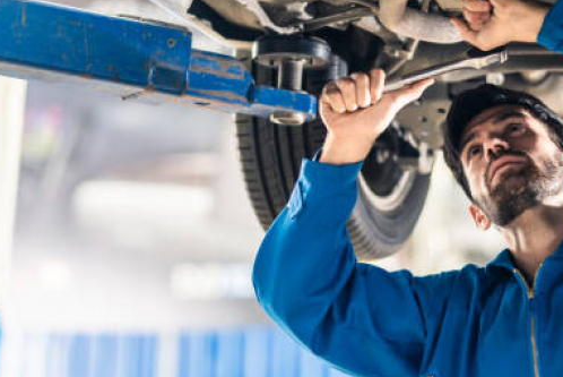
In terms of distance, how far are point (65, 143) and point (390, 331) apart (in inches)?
372

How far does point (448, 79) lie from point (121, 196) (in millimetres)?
9569

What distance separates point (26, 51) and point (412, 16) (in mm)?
677

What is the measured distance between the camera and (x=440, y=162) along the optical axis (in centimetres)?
877

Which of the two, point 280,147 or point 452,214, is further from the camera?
point 452,214

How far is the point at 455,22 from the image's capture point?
1.71m

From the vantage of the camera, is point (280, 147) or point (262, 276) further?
point (280, 147)

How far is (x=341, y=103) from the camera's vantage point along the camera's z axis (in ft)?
6.10

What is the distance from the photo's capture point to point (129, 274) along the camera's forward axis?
11174 millimetres

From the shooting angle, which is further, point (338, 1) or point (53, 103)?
point (53, 103)

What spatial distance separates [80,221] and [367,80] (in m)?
9.72

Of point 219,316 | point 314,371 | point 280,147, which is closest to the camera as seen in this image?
point 280,147

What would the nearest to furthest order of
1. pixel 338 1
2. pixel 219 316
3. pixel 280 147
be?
pixel 338 1, pixel 280 147, pixel 219 316

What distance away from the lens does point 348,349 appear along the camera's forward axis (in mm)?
1965

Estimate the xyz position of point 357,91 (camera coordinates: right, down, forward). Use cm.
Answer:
(14, -18, 183)

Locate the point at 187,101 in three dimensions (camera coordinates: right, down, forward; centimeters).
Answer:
(-17, -16, 178)

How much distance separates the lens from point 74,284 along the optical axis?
11.1 meters

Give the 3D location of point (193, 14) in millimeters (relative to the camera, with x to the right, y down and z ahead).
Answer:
(-172, -341, 1952)

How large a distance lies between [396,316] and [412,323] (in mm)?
34

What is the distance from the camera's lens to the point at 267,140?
2.37 m

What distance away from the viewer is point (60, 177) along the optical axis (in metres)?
11.2

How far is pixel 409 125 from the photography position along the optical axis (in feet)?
8.09

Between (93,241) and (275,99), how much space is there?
9605 millimetres
